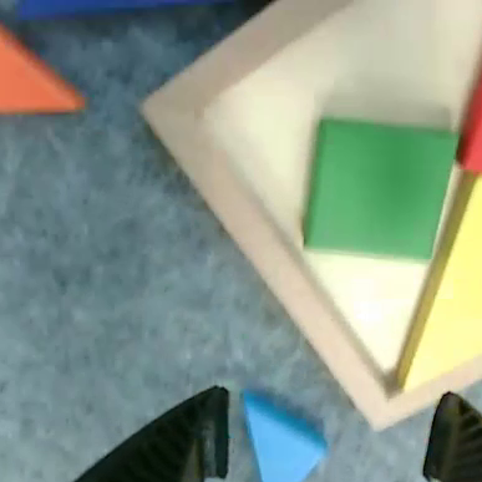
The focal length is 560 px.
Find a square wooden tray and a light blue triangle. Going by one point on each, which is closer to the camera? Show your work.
Square wooden tray: pixel (192, 112), depth: about 14.0 cm
Light blue triangle: pixel (288, 447), depth: about 18.6 cm
Depths: 14.0 < 18.6
Closer to the camera: square wooden tray
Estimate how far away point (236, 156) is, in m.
0.151
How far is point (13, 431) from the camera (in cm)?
19.2
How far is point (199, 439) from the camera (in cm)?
10.9
